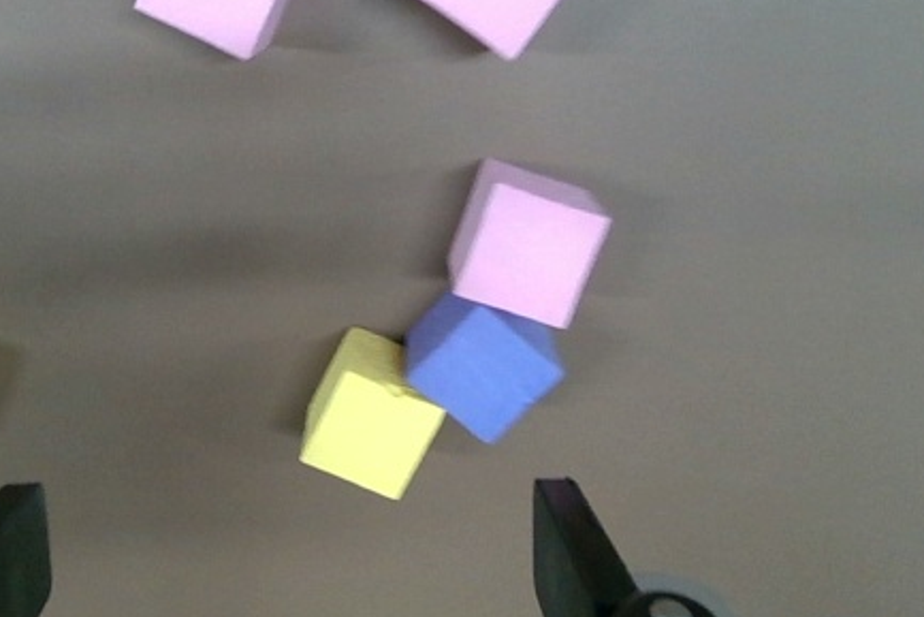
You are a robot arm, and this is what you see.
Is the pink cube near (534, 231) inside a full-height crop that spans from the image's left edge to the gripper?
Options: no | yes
no
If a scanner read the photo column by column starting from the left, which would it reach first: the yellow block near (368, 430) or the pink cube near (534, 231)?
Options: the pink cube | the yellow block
the yellow block
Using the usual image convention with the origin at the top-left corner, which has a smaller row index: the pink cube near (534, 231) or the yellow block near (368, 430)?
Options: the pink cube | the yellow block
the pink cube
